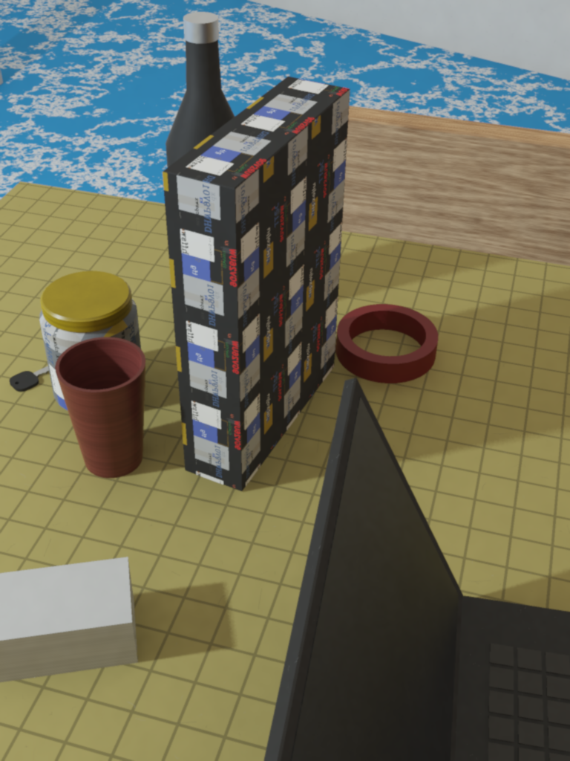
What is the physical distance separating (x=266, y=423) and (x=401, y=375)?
0.557 ft

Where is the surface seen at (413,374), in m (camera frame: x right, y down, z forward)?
(0.123, -0.006, 0.901)

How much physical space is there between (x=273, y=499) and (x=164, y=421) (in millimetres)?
139

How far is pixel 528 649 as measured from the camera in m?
0.66

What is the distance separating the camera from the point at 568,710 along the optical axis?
61.9cm

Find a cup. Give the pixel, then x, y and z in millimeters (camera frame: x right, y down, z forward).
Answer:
[105, 410], at (-141, 24, 739)

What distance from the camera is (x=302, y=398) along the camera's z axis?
0.86 metres

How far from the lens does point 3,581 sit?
2.145 feet

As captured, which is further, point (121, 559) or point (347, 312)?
point (347, 312)

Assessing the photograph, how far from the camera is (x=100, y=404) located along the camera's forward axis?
0.73 metres

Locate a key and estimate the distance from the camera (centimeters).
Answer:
(27, 380), 89.2 centimeters

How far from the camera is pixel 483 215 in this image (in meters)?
2.05

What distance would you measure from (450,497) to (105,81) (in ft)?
8.86

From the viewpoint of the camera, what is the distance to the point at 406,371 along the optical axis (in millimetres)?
895

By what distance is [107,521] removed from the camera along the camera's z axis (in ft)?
2.49

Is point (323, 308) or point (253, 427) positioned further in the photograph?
point (323, 308)

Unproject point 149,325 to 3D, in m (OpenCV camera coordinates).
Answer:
(-0.140, -0.056, 0.969)

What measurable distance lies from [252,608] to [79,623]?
13.2 centimetres

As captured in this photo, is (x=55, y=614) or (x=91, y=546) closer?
(x=55, y=614)
